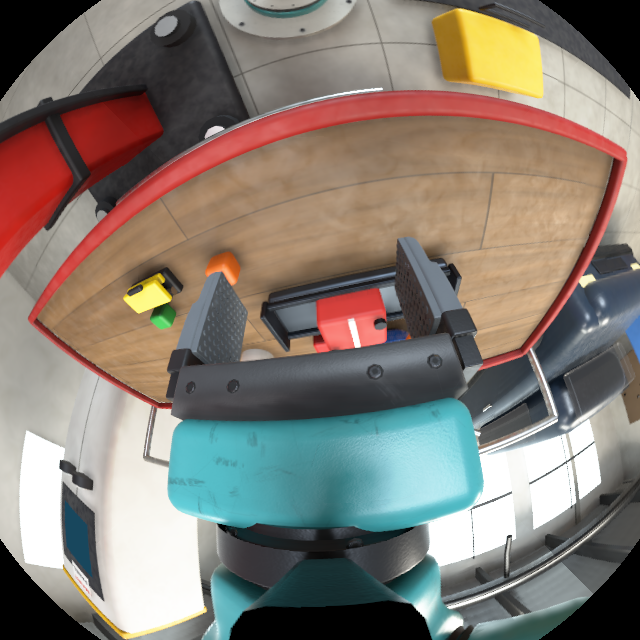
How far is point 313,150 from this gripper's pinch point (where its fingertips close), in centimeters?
18.3

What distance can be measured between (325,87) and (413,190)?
0.902 m

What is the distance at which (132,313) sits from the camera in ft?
1.326

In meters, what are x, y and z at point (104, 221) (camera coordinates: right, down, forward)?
(-0.301, -0.138, 0.206)

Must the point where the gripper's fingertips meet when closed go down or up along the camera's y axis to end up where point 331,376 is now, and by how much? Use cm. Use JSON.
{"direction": "down", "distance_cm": 3.9}

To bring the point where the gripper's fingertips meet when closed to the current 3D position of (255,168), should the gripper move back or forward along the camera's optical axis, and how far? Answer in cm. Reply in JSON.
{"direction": "forward", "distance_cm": 9.4}

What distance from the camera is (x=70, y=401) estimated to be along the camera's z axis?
1.657 meters

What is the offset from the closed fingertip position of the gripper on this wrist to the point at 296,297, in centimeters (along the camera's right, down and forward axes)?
(-3.2, -1.1, 22.9)

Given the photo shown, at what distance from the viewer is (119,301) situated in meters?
0.371

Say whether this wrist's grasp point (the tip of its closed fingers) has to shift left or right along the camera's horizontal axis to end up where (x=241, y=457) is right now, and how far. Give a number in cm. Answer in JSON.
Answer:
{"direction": "left", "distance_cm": 1.7}

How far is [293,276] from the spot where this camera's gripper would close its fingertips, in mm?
240

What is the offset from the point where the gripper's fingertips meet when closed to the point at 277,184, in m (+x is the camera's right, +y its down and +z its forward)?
(-0.046, -0.137, 0.113)

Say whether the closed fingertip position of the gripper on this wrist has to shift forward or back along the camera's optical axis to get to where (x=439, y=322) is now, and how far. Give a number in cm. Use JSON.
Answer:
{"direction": "back", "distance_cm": 5.0}

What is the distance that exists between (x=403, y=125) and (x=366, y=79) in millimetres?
906

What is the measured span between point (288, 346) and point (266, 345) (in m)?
0.116

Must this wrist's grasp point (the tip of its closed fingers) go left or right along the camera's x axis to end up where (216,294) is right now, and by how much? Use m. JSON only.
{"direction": "left", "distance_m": 0.049}

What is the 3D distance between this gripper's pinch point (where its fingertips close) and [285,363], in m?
0.070

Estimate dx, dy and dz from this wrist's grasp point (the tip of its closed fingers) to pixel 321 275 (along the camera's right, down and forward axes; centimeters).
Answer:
(0.7, -4.7, 23.4)

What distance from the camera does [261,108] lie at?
0.693m

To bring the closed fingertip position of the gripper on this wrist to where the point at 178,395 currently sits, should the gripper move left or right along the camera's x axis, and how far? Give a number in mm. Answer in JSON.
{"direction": "left", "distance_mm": 45}
